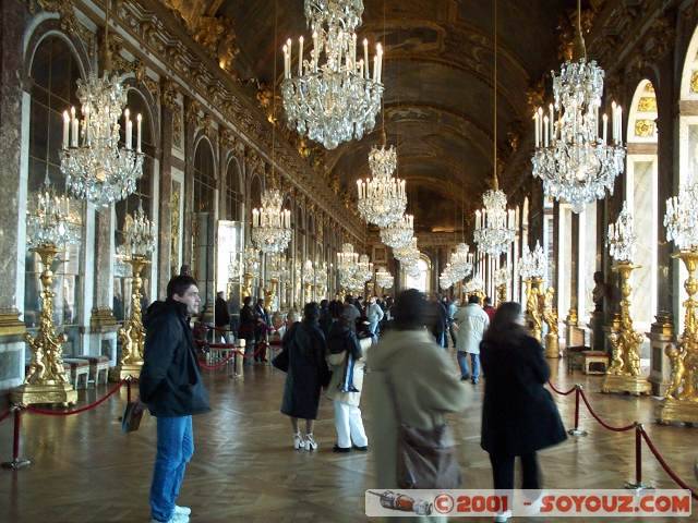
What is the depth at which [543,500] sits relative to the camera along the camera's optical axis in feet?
16.4

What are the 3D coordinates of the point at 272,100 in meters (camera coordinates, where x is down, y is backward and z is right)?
(-4.86, -21.75, -2.32)

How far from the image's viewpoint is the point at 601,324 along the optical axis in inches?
535

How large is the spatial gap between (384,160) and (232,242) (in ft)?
18.6

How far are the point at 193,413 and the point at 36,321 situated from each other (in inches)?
251

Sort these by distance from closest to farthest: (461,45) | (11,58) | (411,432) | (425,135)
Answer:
1. (411,432)
2. (11,58)
3. (461,45)
4. (425,135)

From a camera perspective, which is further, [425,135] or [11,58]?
[425,135]

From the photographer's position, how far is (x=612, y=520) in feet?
15.6

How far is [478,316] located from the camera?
11.4 meters

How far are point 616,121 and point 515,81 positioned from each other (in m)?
15.4

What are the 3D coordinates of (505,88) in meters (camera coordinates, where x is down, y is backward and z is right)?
(-5.72, -23.80, 5.18)

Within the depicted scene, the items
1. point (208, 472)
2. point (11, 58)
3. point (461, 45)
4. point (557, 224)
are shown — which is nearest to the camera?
point (208, 472)

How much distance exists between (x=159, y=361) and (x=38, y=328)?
592 centimetres

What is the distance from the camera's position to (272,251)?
16094mm

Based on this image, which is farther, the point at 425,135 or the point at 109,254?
the point at 425,135

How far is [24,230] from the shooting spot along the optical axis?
9320mm

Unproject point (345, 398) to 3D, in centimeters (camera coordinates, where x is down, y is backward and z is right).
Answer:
(123, -646, -3)

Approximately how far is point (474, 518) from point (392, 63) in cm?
2211

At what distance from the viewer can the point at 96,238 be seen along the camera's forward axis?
37.2ft

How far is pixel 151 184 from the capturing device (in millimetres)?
13477

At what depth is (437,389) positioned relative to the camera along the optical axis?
3.11m

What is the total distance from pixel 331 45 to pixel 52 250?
4.41m

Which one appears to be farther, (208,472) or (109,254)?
(109,254)
